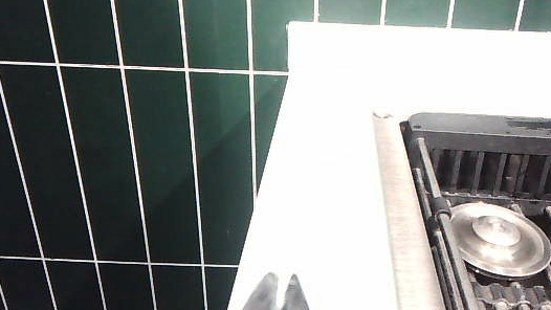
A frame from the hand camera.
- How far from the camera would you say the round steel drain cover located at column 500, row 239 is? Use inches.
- Around 14.8 inches.
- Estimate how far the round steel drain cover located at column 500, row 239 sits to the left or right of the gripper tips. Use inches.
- From here, 5.6 inches right.
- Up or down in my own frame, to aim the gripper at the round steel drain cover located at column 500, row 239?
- You'd move down.
